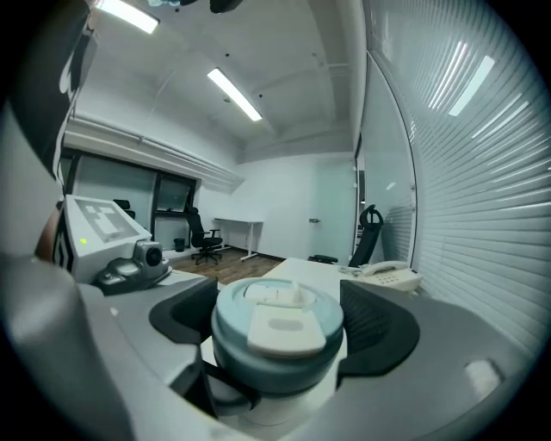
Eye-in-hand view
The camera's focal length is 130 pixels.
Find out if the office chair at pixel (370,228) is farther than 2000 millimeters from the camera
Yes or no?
No.
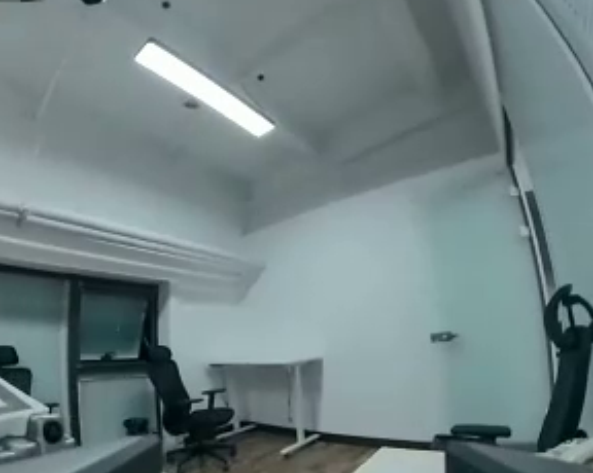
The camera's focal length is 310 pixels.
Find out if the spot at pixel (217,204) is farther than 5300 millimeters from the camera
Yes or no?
No.
